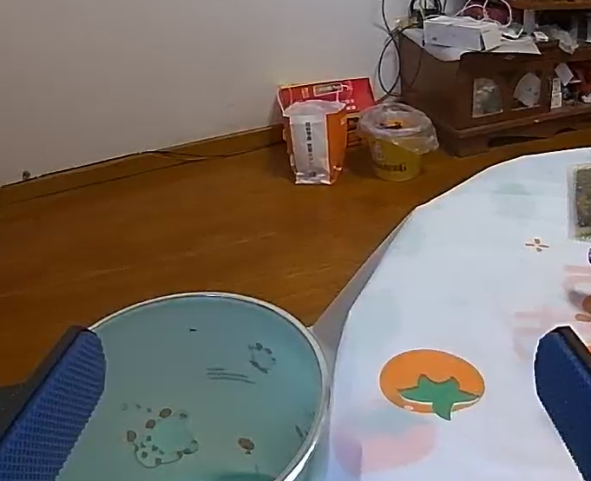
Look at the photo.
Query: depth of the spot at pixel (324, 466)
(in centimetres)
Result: 29.3
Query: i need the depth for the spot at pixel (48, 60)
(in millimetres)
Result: 1807
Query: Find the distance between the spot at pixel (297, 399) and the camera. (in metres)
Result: 0.427
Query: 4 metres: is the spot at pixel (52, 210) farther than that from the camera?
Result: No.
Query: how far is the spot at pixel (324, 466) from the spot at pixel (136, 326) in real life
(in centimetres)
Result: 21.7
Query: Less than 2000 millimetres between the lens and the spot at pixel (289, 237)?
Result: Yes.
